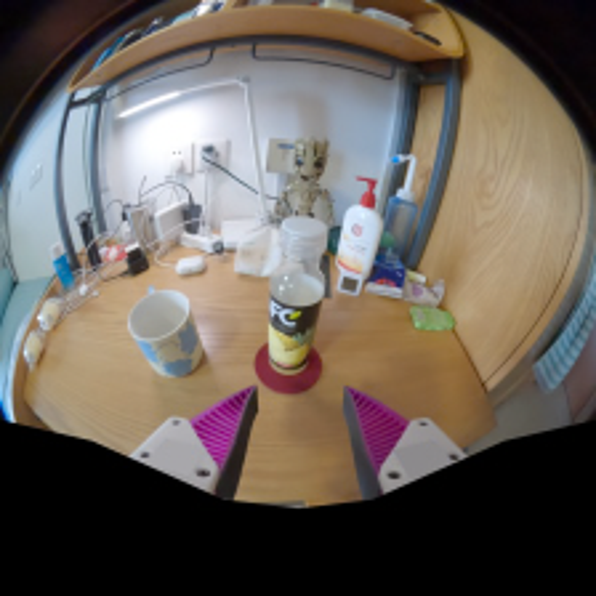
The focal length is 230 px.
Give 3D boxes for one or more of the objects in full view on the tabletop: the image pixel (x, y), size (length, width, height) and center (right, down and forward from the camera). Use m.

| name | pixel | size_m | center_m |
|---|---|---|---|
| blue and white mug | [160, 323] | [0.085, 0.083, 0.081] | [-0.163, 0.050, 0.252] |

